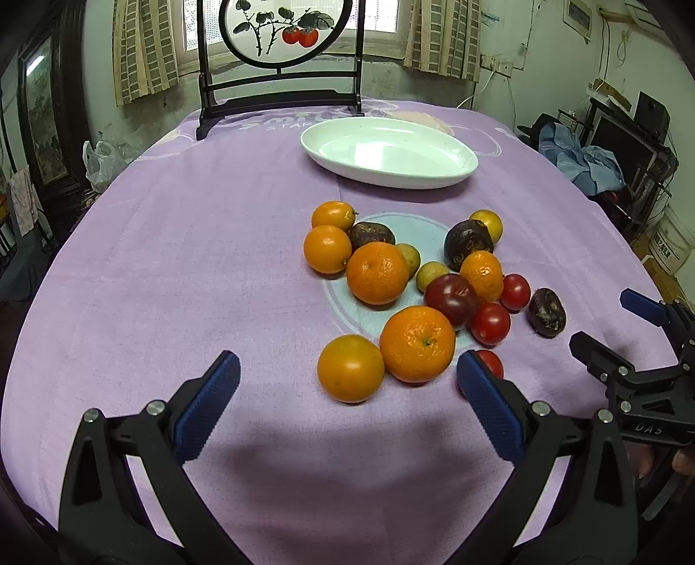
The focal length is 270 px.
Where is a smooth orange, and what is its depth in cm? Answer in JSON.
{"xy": [351, 367], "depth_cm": 12.8}
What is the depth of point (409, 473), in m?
0.114
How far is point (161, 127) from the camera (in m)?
0.904
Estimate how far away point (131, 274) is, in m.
0.196
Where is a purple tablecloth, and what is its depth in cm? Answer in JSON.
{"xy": [174, 261], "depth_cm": 21.0}
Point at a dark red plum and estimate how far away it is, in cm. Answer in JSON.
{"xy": [451, 300], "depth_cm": 15.8}
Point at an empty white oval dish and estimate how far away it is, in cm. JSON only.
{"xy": [389, 153], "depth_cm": 36.7}
